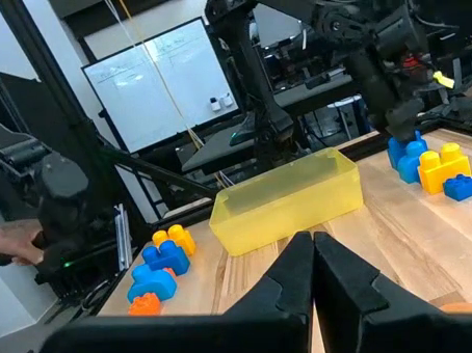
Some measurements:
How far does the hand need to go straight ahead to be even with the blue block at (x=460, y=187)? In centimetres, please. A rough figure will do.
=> I'd say 33 centimetres.
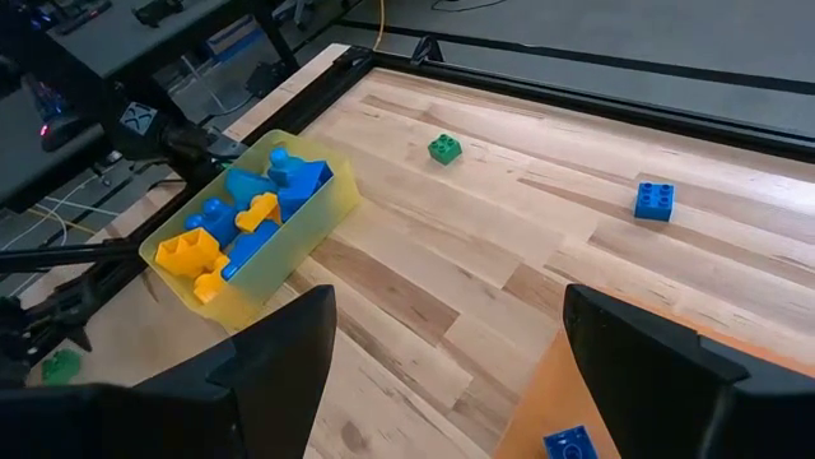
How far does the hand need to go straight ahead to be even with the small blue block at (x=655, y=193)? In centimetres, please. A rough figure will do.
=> I'd say 31 centimetres.
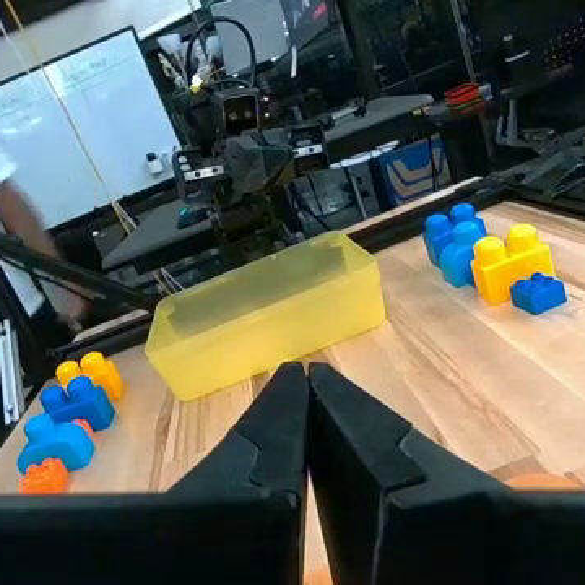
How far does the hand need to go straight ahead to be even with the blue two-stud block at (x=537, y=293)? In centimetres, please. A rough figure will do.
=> I'd say 33 centimetres.
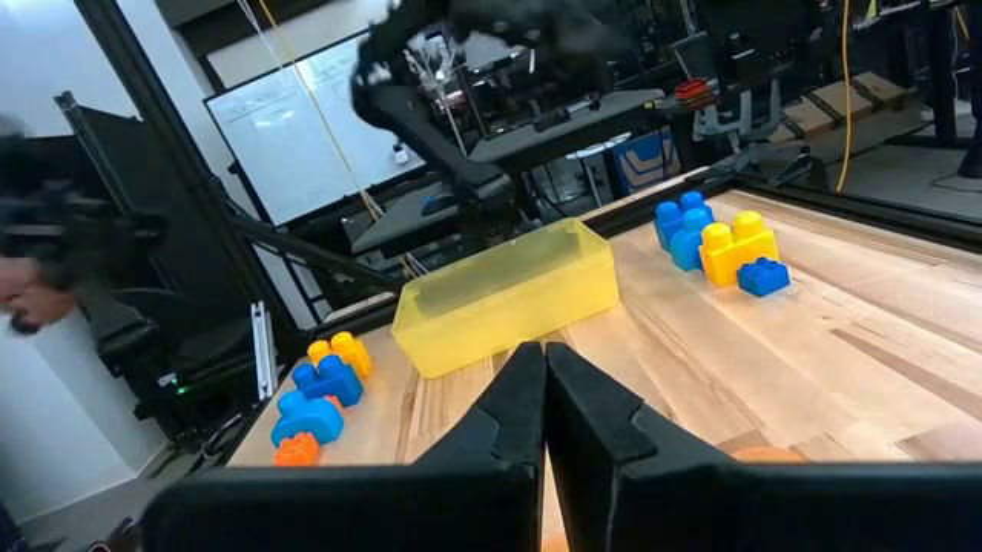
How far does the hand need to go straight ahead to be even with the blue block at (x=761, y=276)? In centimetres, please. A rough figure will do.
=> I'd say 33 centimetres.
